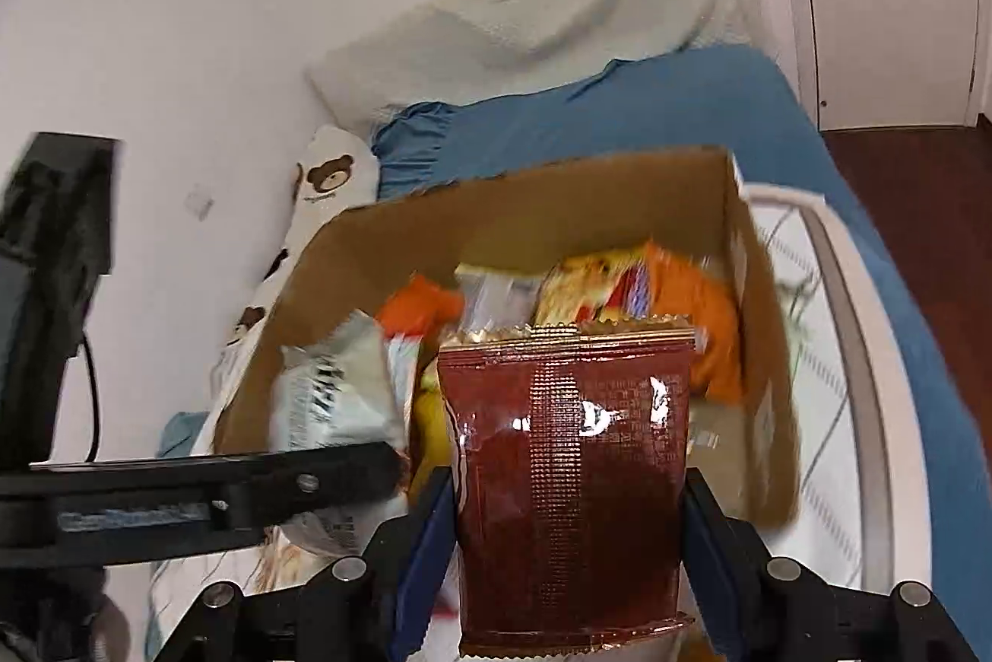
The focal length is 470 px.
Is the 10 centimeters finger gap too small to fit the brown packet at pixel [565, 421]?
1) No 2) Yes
1)
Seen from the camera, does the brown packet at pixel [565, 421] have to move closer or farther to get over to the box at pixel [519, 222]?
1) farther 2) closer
1)
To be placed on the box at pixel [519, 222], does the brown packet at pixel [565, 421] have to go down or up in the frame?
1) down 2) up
2)
